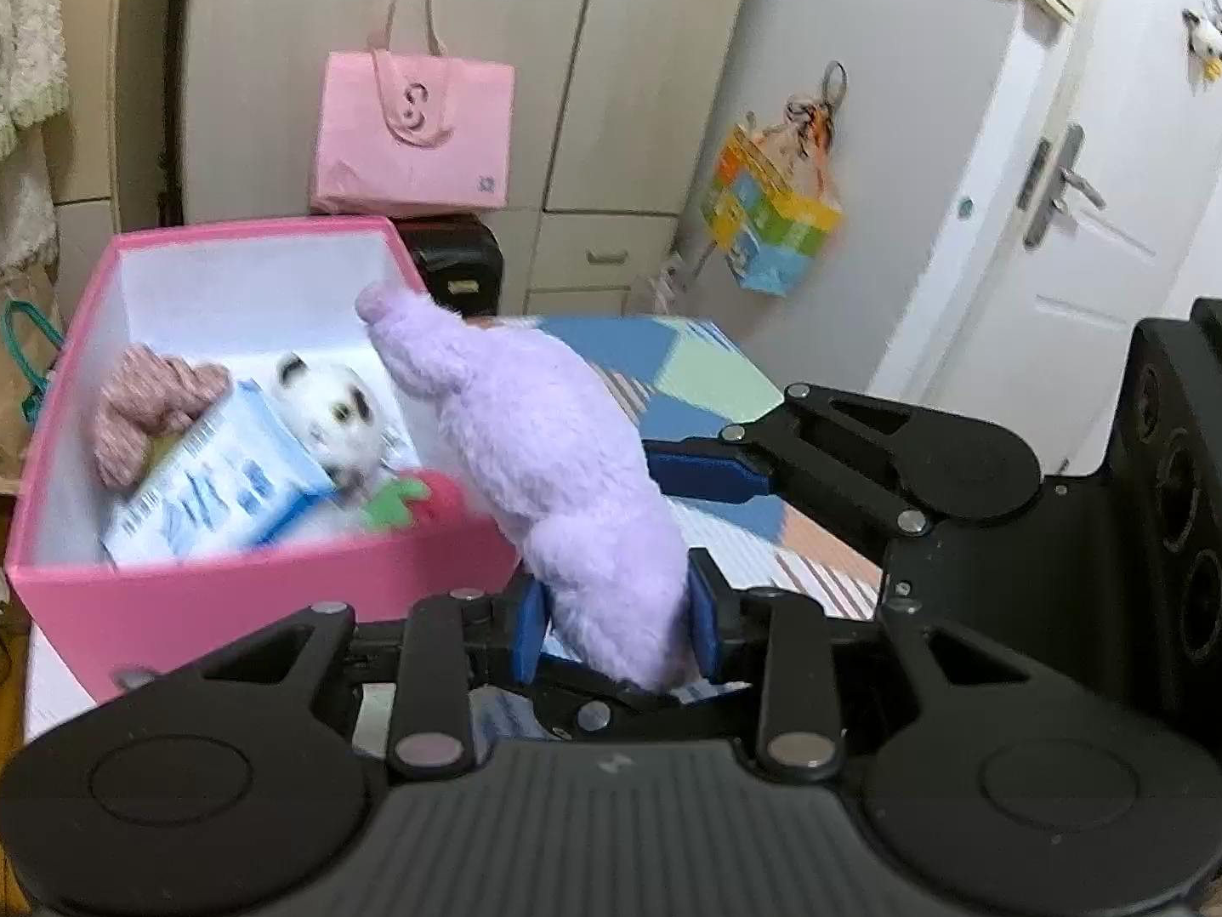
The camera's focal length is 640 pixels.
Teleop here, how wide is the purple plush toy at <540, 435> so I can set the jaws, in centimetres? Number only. 3.7
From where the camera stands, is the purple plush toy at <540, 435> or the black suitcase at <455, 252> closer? purple plush toy
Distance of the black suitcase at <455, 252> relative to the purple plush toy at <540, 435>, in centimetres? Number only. 91.3
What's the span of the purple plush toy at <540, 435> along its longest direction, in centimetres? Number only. 9.5
